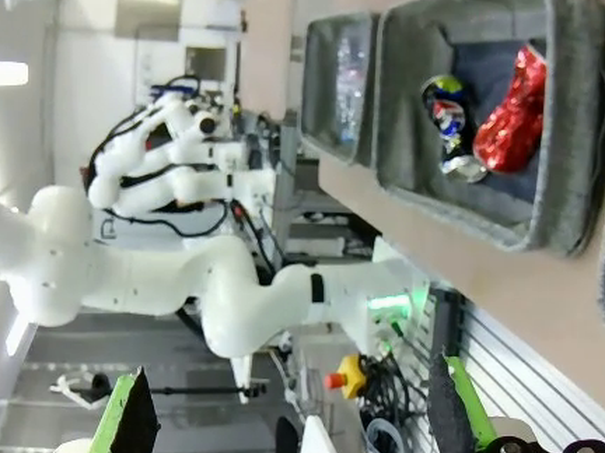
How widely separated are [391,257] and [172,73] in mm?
4893

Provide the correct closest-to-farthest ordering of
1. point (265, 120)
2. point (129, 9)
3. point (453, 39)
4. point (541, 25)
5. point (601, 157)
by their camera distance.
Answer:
point (601, 157) → point (541, 25) → point (453, 39) → point (265, 120) → point (129, 9)

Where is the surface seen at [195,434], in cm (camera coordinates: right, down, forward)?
(-84.6, 167.8, 384.3)

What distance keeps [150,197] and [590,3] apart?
1862 millimetres

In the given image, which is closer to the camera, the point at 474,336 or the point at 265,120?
the point at 474,336

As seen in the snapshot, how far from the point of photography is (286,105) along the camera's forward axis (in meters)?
1.852

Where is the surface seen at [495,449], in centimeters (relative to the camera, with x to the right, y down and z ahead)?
(4.1, 4.6, 9.5)

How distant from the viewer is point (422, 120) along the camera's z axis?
610 millimetres

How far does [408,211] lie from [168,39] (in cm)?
517.0

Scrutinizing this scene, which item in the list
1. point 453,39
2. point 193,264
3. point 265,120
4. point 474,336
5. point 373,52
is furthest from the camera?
point 265,120

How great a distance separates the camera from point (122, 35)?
506.5cm

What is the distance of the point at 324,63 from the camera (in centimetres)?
91.6

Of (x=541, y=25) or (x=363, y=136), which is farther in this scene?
(x=363, y=136)

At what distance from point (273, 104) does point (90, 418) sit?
3049 millimetres

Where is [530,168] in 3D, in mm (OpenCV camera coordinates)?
(218, -56, 457)

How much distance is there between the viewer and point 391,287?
3.147 feet

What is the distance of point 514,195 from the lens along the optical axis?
0.480 metres

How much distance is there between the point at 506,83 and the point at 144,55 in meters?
5.359

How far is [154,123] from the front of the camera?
78.77 inches

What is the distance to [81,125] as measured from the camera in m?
5.239

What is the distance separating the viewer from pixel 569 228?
371 mm

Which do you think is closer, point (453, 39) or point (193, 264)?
point (453, 39)

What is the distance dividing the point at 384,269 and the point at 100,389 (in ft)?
4.999
